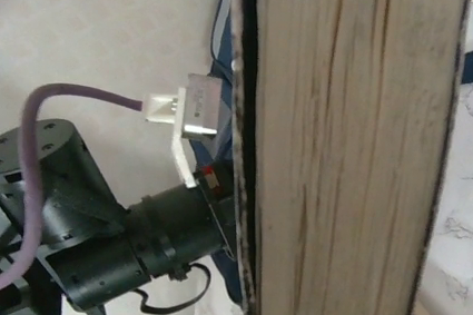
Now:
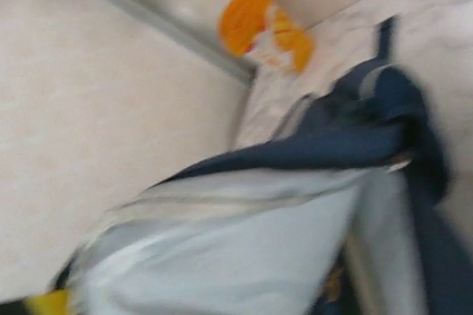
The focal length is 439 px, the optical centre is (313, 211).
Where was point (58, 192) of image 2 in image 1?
[83, 125]
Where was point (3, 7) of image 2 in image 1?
out of view
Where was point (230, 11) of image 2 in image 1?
out of view
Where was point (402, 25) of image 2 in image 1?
out of view
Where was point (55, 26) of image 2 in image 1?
out of view
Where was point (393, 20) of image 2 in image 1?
out of view
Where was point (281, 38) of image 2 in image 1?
out of view
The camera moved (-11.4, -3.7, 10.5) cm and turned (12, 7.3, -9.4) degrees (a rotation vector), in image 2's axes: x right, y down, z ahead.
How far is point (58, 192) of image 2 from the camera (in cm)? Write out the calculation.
Match in image 1: (83, 125)
Lens distortion: small
With the camera's turn undone = (83, 125) rotated by (-12, -7.3, 9.4) degrees = (25, 172)
Parallax in x = 25 - 58 = -33 px
Pixels from centre = 25 - 313 = -288 px
Depth = (focal length * move right - pixels from centre * move ahead) / parallax = (439 * (-11.4) - (-288) * 10.5) / (-33) = (-5004.6 - (-3024)) / (-33) = -1980.6 / (-33) = 60.0 cm
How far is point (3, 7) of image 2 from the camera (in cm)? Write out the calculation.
Match in image 1: out of view, so can't triangulate
Estimated depth: about 56.1 cm
